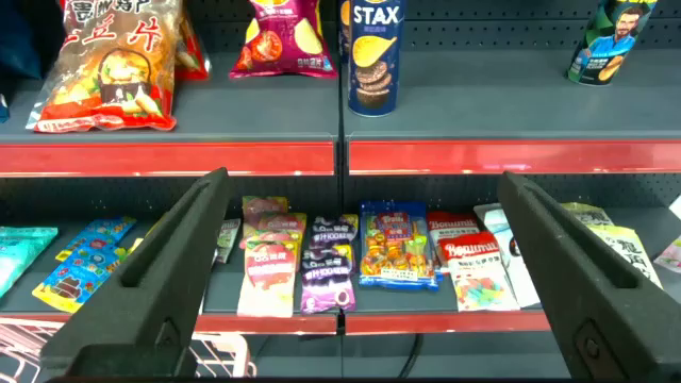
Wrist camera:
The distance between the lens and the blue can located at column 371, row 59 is 407mm.
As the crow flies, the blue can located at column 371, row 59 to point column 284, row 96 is 158mm.
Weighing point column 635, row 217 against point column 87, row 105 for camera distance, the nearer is point column 87, row 105.
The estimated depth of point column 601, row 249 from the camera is 92mm.
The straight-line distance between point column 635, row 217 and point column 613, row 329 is 1073mm.
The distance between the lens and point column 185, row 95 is 509mm.
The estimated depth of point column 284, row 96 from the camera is 511mm.
